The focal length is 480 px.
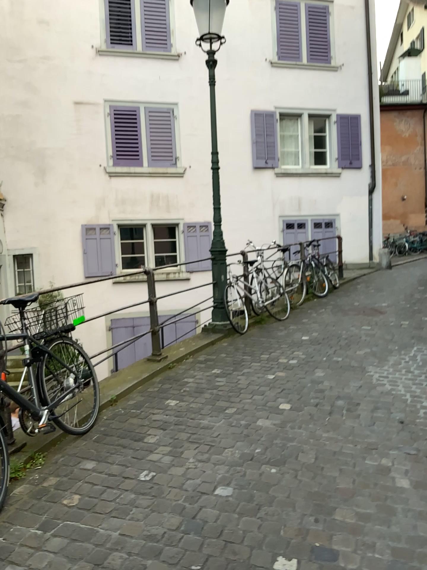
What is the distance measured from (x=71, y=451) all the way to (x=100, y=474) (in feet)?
1.18

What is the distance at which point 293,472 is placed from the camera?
2695 mm

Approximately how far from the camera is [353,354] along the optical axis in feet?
15.8

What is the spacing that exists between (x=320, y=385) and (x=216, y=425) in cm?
114

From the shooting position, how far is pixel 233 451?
2.95 meters

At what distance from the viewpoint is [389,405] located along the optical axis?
3561 mm

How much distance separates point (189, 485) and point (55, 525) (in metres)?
0.70

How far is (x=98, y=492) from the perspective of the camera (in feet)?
8.36

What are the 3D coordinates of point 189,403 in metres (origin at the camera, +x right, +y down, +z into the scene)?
(-0.20, 0.95, 3.78)

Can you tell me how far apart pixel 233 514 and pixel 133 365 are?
2697 millimetres

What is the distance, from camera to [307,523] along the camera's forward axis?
224 cm

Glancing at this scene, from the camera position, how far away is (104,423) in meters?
3.42

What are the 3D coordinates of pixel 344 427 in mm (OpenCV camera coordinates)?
(882, 974, 3227)

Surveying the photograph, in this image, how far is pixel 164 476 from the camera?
2.68 metres

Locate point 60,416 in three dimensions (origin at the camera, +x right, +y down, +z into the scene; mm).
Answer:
(-1113, 958, 3439)

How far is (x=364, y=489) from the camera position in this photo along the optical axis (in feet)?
8.20
